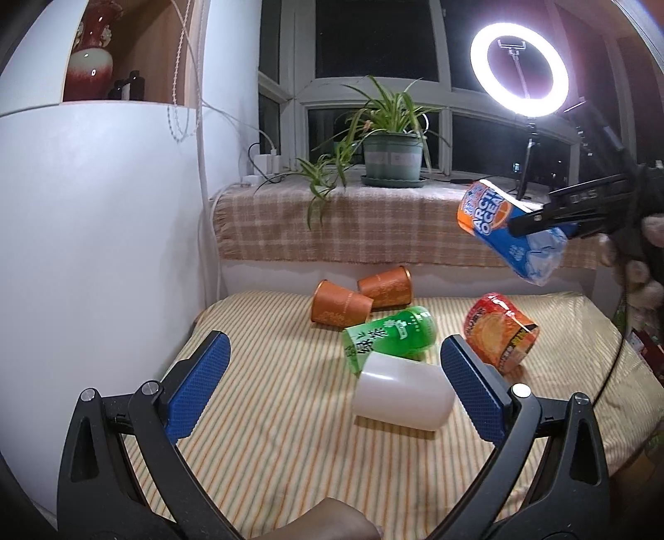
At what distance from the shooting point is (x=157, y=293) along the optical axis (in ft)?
1.14

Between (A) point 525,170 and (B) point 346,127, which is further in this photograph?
(B) point 346,127

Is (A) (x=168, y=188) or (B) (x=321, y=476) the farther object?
(A) (x=168, y=188)

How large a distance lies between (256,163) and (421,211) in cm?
45.2

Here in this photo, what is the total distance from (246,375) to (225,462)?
130 millimetres

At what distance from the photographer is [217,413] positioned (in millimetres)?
239

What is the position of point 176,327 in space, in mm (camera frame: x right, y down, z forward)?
(-286, 117, 396)

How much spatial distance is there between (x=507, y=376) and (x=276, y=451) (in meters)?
0.31

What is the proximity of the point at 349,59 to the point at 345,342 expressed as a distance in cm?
122.1

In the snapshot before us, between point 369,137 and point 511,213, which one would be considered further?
point 369,137

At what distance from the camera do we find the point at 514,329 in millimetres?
256

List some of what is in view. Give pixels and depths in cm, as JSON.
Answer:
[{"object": "striped sheet", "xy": [269, 436], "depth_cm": 22.0}, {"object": "potted spider plant", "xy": [392, 155], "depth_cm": 48.8}]

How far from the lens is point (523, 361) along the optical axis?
0.28m

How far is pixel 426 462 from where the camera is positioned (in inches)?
7.18

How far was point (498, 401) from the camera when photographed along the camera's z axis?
61mm

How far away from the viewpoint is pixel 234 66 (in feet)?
1.54

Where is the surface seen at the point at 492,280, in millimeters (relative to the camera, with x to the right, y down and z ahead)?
(335, 35, 462)

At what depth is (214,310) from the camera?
0.45 metres
